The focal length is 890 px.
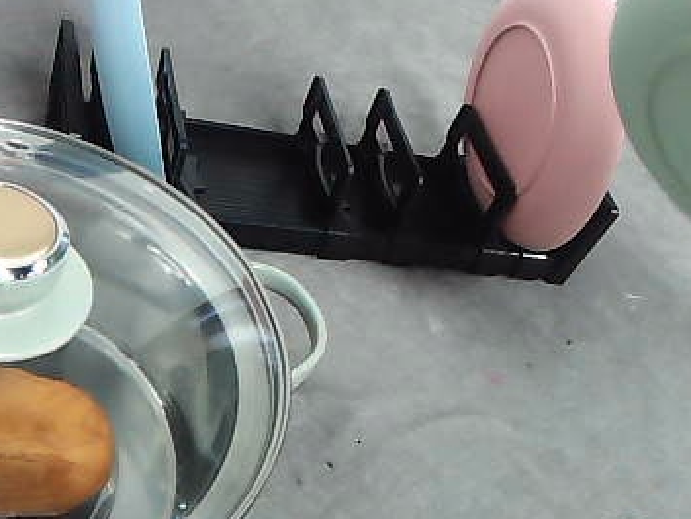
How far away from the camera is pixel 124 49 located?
47.1 cm

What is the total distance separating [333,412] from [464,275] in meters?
0.199

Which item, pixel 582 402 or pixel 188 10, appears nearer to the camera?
pixel 582 402

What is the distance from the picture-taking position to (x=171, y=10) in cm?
81.5

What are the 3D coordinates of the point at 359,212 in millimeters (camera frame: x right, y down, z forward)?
(10, -35, 669)

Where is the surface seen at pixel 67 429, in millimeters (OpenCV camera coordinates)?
(-115, 70, 359)

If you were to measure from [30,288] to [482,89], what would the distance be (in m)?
0.487

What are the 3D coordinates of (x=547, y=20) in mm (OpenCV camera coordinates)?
(135, -160, 626)

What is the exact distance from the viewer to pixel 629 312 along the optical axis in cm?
74.1

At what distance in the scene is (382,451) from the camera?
539 mm

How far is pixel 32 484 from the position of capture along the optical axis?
35.1 centimetres

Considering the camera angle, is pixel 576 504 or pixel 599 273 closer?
pixel 576 504

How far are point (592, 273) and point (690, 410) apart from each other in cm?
14.1

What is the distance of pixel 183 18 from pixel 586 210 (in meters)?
0.405

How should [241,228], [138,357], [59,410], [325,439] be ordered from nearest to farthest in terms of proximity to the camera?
[59,410]
[138,357]
[325,439]
[241,228]

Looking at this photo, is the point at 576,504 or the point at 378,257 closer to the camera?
the point at 576,504

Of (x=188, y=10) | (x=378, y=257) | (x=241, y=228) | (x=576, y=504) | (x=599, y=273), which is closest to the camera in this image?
(x=576, y=504)

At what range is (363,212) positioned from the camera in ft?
2.202

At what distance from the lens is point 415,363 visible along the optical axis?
607 mm

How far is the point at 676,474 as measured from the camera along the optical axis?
24.59 inches

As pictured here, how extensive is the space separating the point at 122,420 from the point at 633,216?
58.0 centimetres

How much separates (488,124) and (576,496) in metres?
0.285

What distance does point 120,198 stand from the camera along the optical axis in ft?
1.373
